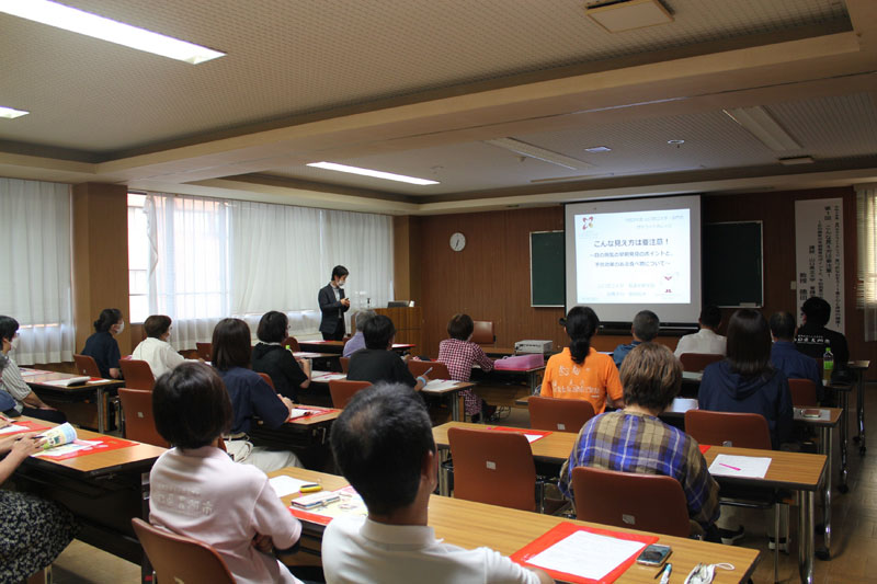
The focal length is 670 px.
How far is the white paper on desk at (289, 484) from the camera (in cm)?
238.5
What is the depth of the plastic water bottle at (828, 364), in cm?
488.3
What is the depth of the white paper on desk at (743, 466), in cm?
253.1
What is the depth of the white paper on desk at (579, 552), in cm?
172.6
